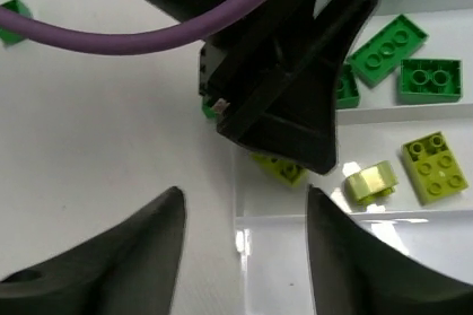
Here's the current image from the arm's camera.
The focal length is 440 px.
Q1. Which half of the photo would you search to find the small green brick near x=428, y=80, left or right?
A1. Right

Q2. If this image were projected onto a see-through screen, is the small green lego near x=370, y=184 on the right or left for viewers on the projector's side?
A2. Right

